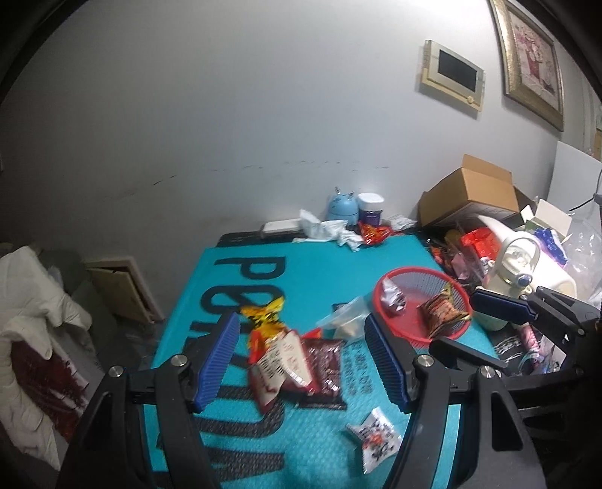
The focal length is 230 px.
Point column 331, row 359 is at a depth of 28cm.
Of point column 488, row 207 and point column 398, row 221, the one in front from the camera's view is point column 488, row 207.
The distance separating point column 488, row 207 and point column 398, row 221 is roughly 27cm.
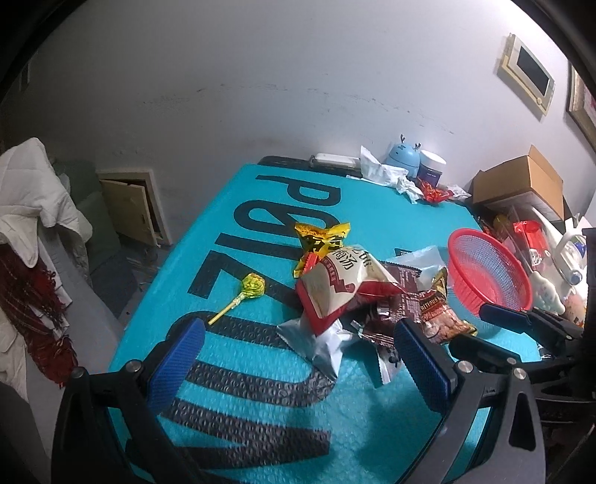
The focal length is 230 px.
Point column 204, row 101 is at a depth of 50cm.
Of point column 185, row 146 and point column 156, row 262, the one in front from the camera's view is point column 185, row 146.
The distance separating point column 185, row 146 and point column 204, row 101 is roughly 16cm.
